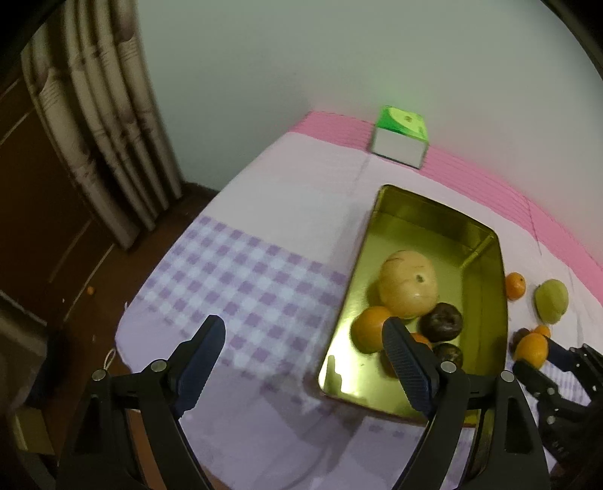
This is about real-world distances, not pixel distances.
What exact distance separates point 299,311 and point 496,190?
0.47 meters

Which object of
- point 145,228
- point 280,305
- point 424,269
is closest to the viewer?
point 424,269

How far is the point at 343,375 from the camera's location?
185mm

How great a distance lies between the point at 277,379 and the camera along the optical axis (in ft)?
0.60

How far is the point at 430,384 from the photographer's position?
0.06 metres

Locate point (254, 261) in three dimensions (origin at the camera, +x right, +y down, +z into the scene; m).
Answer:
(-0.051, 0.007, 0.246)

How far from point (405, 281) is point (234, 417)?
0.19 meters

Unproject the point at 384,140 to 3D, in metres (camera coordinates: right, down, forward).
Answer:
(0.141, -0.195, 0.341)

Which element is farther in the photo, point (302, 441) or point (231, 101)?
point (231, 101)

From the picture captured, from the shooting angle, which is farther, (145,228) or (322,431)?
(145,228)

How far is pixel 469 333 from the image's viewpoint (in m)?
0.20

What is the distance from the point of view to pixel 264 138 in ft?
2.02

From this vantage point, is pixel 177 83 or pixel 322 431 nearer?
pixel 322 431

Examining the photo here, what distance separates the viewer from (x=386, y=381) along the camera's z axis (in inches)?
7.13

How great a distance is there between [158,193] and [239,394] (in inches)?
38.38

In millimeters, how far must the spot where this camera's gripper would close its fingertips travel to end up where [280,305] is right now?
94

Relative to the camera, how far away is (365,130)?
16.65 inches

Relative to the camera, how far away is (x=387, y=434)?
15.2cm

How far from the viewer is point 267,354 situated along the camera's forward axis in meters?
0.20

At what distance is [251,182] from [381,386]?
30.2 centimetres

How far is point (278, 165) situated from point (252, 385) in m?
0.30

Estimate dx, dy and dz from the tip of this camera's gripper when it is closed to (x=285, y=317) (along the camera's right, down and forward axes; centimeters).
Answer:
(-1.5, 2.5, 8.4)

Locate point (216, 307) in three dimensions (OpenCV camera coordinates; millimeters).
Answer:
(-86, 52, 218)

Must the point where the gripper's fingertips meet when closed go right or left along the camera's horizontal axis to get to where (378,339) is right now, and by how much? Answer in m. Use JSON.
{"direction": "right", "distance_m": 0.064}

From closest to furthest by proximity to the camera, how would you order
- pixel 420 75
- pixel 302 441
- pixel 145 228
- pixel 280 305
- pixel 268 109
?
1. pixel 302 441
2. pixel 280 305
3. pixel 420 75
4. pixel 268 109
5. pixel 145 228

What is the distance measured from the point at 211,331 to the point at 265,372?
0.381ft

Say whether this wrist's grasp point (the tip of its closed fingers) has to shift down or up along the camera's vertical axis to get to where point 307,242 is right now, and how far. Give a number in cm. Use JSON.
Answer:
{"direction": "up", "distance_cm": 4.8}
